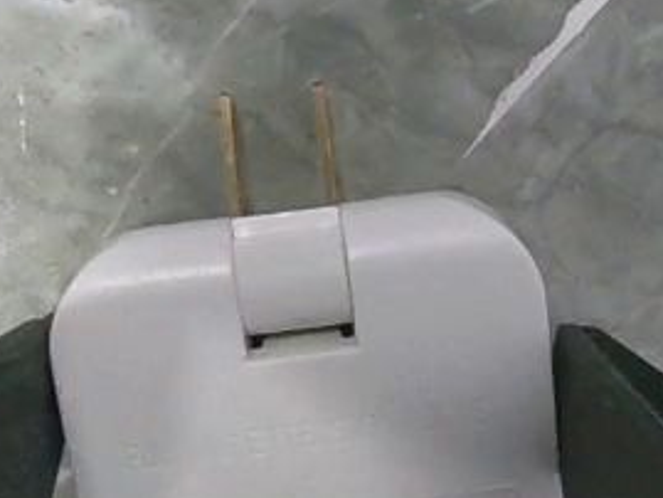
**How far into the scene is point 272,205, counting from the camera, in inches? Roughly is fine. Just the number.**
6

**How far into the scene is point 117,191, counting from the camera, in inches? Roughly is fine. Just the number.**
6

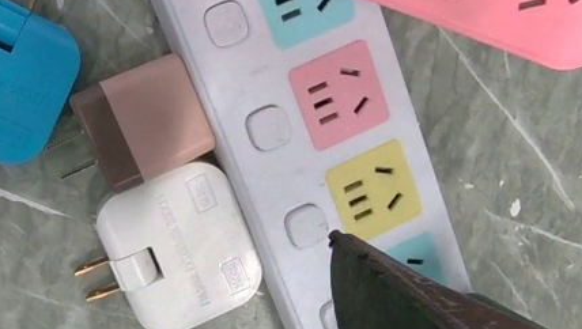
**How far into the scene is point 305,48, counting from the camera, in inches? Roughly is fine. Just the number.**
9

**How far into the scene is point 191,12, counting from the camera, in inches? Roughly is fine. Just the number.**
8

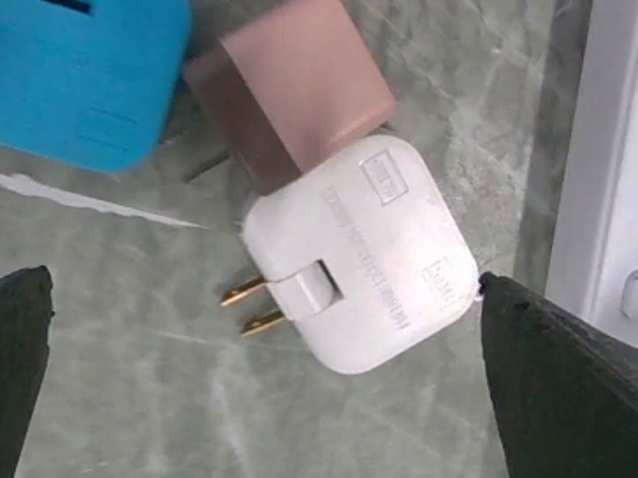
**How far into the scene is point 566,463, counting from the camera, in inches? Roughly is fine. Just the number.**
4

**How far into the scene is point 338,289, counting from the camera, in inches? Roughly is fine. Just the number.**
9

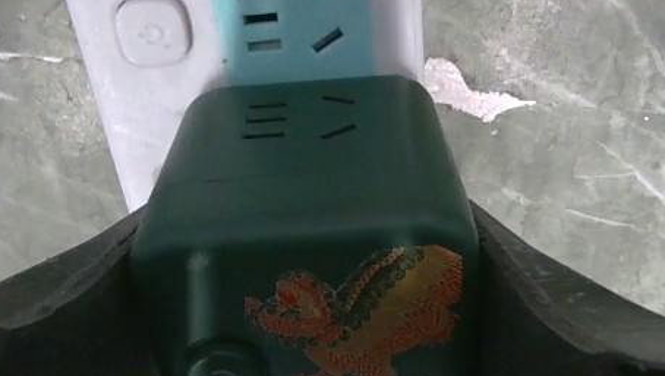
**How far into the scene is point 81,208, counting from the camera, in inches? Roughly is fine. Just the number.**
8

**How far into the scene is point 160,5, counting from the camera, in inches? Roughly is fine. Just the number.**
5

